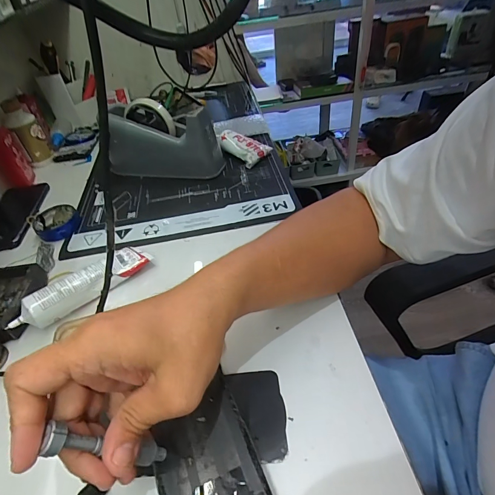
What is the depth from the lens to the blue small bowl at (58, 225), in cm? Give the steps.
Edges: (32, 223), (79, 223)
True span across the line of sight ~ 7.1 cm
Apparent span = 79 - 32 = 47 px
Focal length ~ 340 px
Depth = focal length * true span / apparent span = 340 * 7.1 / 47 = 51.4 cm
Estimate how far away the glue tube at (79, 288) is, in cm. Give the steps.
Edges: (7, 329), (141, 251)
True span across the line of sight ~ 17.9 cm
Apparent span = sqrt((141 - 7)**2 + (329 - 251)**2) = 155 px
Depth = focal length * true span / apparent span = 340 * 17.9 / 155 = 39.3 cm
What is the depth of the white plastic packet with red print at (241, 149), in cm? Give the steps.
Edges: (217, 136), (264, 157)
True span across the line of sight ~ 9.0 cm
Apparent span = sqrt((264 - 217)**2 + (157 - 136)**2) = 51 px
Depth = focal length * true span / apparent span = 340 * 9.0 / 51 = 60.0 cm
